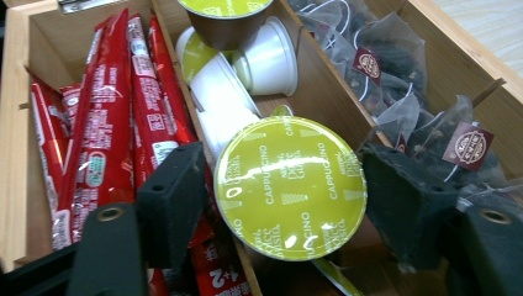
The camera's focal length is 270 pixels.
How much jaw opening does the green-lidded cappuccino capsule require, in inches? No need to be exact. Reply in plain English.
It's about 2 in across.
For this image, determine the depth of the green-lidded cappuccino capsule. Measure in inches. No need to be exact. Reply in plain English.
Approximately 3 in.
